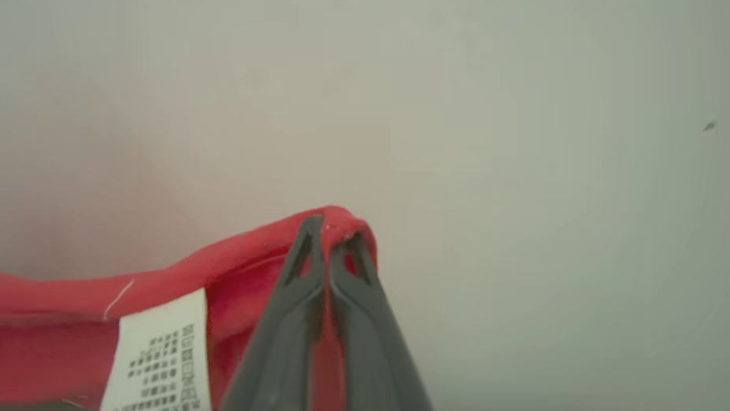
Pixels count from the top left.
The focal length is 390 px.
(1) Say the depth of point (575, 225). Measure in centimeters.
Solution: about 29.9 cm
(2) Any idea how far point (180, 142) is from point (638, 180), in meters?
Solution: about 0.343 m
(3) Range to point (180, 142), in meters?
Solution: about 0.299 m
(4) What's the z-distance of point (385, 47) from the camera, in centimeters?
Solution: about 26.2 cm
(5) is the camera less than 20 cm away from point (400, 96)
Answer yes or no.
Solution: no
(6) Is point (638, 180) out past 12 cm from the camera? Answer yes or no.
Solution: yes
